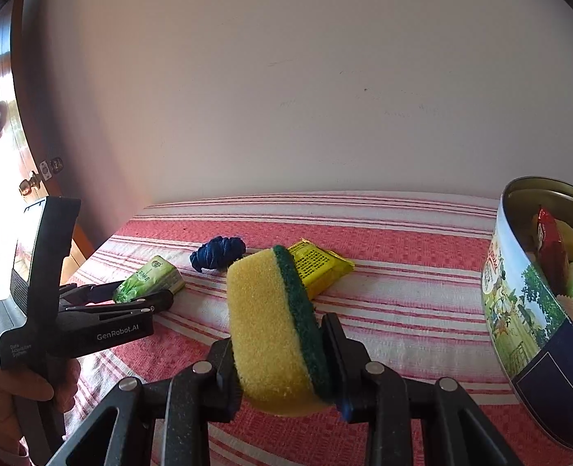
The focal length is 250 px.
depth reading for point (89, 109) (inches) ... 16
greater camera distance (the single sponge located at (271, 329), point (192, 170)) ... point (192, 170)
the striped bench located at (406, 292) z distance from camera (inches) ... 7
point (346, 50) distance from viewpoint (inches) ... 9
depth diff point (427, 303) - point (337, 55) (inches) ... -3
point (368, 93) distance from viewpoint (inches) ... 10
